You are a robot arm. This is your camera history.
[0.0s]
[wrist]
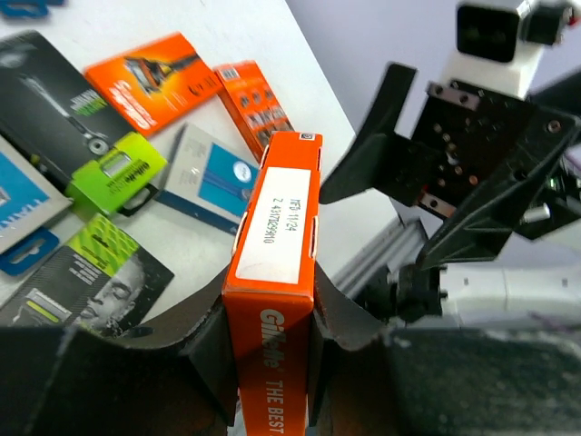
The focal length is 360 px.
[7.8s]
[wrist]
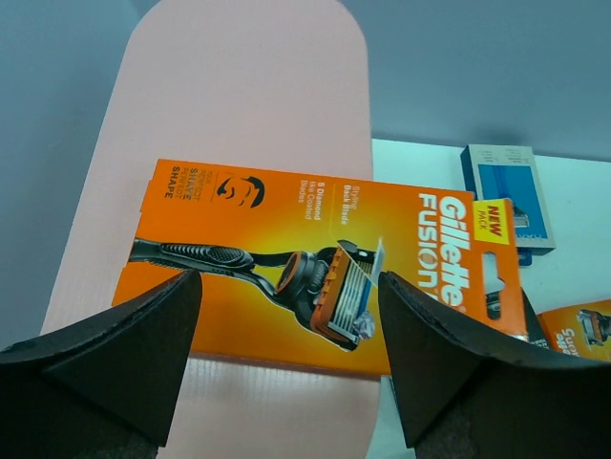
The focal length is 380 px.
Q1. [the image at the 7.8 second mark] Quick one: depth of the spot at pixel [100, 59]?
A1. roughly 42.4 cm

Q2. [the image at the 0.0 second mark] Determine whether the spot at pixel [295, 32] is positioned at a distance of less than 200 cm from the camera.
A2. yes

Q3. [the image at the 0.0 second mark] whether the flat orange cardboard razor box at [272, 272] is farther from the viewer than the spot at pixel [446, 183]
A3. no

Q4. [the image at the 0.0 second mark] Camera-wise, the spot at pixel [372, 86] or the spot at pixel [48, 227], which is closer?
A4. the spot at pixel [48, 227]

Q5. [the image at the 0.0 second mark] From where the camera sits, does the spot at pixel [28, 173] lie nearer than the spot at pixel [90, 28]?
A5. yes

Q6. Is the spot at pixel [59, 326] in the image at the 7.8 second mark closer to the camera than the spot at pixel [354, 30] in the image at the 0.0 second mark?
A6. yes

